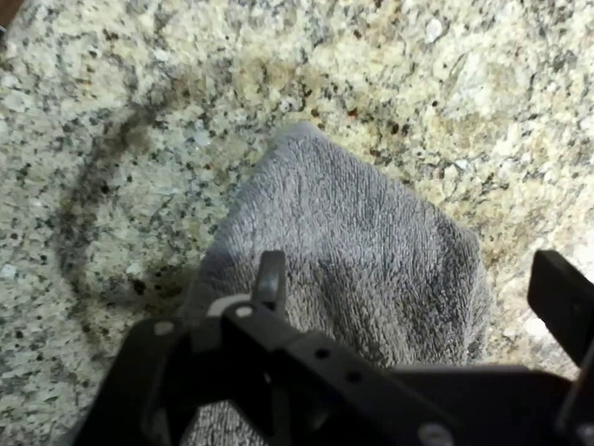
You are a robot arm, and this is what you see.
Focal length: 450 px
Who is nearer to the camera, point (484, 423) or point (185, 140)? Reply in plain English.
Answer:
In the comparison between point (484, 423) and point (185, 140), the closer to the camera is point (484, 423).
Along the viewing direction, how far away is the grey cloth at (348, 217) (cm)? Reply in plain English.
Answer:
The depth at the grey cloth at (348, 217) is 25.2 cm.
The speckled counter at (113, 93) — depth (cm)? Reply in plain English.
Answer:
The depth at the speckled counter at (113, 93) is 25.6 cm.
